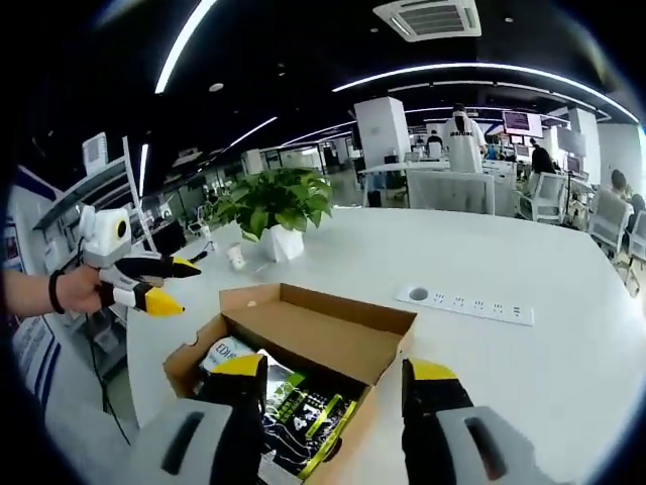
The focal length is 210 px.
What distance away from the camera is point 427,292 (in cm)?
40.6

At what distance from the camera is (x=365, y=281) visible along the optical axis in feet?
1.62

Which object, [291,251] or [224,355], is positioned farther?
[291,251]

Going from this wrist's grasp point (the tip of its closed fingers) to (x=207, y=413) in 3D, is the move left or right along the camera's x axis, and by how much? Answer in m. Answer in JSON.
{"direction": "left", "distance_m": 0.055}

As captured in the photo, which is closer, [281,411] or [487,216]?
[281,411]

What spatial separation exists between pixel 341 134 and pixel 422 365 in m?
6.44

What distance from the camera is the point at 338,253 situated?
656 millimetres

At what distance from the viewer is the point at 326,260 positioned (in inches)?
24.80

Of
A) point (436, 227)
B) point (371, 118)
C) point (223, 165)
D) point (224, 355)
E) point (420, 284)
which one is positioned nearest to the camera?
point (224, 355)

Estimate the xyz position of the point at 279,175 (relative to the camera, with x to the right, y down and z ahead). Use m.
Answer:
(-0.157, -0.247, 0.571)

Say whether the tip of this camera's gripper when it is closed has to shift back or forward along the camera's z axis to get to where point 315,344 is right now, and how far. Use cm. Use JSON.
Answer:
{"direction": "forward", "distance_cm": 13.4}

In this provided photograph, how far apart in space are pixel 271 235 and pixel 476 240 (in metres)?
0.64

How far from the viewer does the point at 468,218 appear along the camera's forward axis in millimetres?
707

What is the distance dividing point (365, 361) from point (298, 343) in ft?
0.30

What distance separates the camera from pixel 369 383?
0.583 ft

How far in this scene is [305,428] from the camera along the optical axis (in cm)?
16.8

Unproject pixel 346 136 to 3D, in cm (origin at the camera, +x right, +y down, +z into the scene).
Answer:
(38.9, -351.9, 534.8)

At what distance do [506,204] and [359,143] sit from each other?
4.27 meters

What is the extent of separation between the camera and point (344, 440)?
5.43 inches

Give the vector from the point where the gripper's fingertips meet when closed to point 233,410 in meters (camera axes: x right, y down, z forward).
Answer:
(-0.047, -0.001, -0.071)

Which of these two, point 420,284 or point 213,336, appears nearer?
point 213,336

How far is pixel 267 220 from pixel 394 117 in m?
5.31

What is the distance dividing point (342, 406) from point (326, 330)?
133 mm

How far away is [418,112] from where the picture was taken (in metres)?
4.88

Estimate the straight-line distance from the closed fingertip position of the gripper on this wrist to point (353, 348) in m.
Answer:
0.14

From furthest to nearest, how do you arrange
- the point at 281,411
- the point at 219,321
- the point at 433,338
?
the point at 219,321 → the point at 433,338 → the point at 281,411

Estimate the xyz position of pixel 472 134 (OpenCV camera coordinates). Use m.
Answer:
(1.559, -1.398, 1.688)
